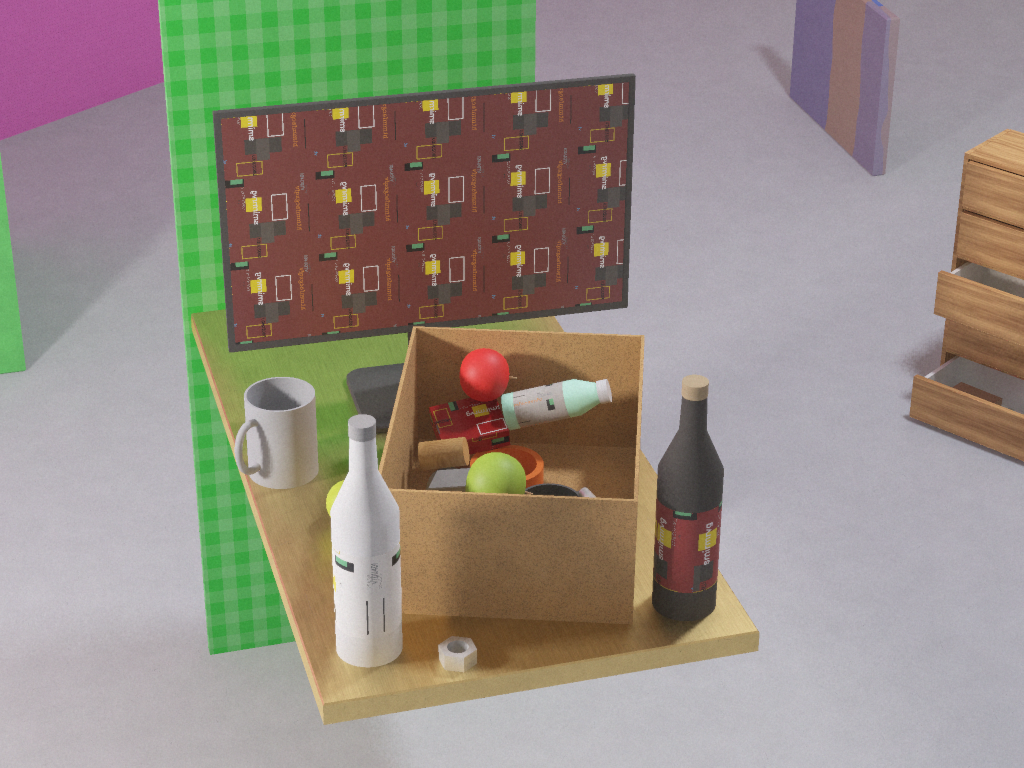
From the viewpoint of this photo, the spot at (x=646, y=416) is 4.21 m away.
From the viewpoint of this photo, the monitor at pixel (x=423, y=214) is 2.88 m away.
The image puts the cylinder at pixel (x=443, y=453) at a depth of 2.73 m.
